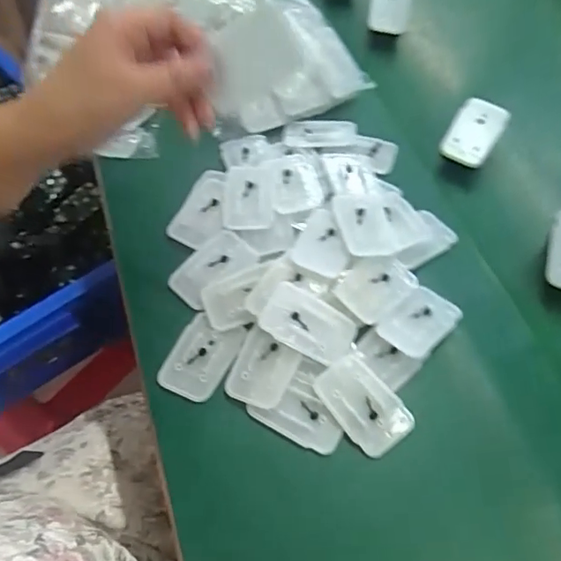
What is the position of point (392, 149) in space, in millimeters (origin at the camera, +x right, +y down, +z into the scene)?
(107, -124, 511)

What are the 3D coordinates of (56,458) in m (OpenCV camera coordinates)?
(-0.202, 0.161, 0.475)

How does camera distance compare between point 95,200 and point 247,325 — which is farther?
point 95,200

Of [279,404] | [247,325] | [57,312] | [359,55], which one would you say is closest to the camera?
[279,404]

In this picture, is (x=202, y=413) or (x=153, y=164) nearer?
(x=202, y=413)

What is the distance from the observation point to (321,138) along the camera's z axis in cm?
51.5

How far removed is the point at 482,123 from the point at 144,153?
0.316m

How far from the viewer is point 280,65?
1.643 ft

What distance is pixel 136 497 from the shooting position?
0.452 metres

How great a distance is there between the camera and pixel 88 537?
379 mm

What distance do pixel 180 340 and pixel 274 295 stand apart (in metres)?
0.079

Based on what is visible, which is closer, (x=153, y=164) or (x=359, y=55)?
(x=153, y=164)

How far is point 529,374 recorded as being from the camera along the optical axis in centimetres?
39.5

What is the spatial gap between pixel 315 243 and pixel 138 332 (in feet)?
0.516

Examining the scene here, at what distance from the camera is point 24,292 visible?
1.995 ft

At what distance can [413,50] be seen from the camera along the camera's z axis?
0.607m

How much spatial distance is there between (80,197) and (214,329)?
1.037 feet

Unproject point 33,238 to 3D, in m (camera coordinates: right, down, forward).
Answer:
(-0.263, -0.043, 0.585)

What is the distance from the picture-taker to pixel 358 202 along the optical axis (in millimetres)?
452

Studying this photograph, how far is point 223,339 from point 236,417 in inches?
2.37

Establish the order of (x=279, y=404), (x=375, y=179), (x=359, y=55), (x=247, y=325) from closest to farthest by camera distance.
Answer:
(x=279, y=404), (x=247, y=325), (x=375, y=179), (x=359, y=55)

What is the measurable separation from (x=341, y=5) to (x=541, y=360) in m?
0.480

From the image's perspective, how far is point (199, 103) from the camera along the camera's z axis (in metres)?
0.351
